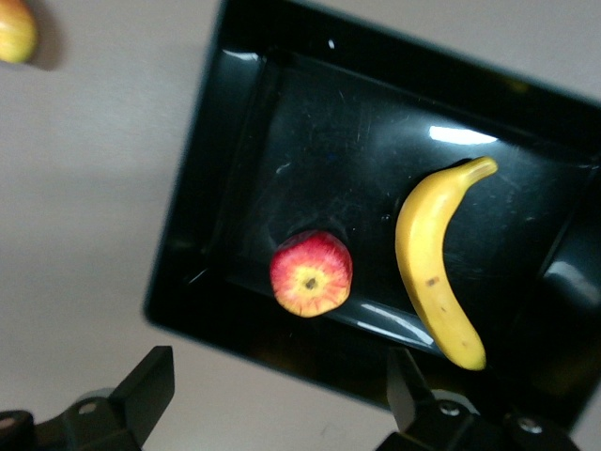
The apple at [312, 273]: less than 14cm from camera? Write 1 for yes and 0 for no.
0
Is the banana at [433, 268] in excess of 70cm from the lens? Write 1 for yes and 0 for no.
0
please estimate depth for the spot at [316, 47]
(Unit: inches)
11.1in
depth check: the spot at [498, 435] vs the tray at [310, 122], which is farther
the tray at [310, 122]
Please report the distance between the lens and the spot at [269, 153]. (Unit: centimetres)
33.6cm
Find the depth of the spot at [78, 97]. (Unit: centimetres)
34.1cm
